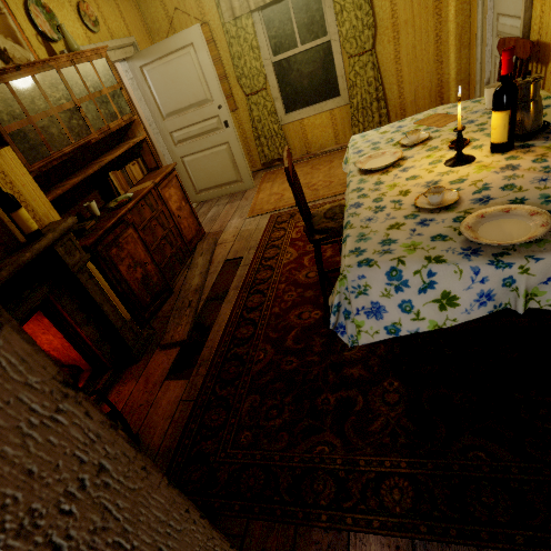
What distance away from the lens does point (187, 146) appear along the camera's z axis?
17.6 feet

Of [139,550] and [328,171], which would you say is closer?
[139,550]

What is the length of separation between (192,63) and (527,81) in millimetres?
4003

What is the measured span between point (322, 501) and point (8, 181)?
8.96 feet

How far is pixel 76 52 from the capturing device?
3.24 metres

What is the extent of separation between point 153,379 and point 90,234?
1.35m

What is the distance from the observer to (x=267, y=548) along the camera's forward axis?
1.52 metres

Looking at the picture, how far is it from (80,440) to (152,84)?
17.7 ft

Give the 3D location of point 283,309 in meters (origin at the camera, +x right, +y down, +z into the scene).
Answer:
(0.06, 0.29, 2.91)

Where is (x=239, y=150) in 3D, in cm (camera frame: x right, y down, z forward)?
(-54, -178, 527)

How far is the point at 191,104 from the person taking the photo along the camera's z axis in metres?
5.01

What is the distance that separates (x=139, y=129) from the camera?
4.06 meters

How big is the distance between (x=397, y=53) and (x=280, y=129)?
1803 mm

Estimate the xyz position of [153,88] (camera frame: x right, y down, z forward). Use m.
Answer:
(-1.67, -2.53, 4.97)

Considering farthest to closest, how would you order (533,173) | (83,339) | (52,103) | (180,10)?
(180,10), (52,103), (83,339), (533,173)

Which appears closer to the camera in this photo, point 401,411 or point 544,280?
point 544,280

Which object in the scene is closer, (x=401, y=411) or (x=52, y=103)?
(x=401, y=411)

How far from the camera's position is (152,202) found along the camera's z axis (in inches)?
150

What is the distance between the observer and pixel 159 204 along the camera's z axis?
389 centimetres

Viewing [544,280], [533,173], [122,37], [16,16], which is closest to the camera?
[544,280]

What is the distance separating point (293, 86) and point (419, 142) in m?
3.65

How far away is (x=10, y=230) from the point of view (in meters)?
2.28

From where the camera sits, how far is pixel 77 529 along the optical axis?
51 cm
